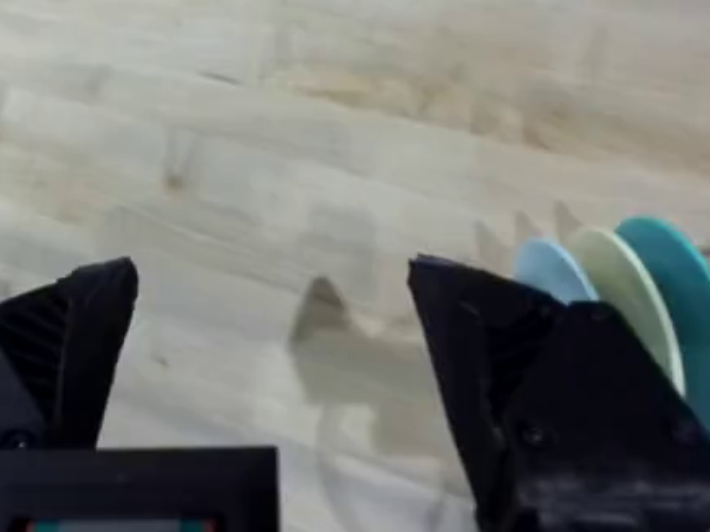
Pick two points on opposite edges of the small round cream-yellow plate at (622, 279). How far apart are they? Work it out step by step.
Real size ≈ 8.5 cm
Edge pixels: (586, 229), (683, 372)
Size in pixels = √((683 - 586)² + (372 - 229)²) = 173 px
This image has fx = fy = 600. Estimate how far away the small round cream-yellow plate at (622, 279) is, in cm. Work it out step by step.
Depth = focal length × real size / size in pixels = 600 × 8.5 / 173 = 29.5 cm
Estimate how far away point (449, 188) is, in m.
0.397
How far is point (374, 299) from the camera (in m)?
0.401
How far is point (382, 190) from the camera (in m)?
0.407
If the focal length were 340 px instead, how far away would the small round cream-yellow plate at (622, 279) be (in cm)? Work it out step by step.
Depth = focal length × real size / size in pixels = 340 × 8.5 / 173 = 16.7 cm
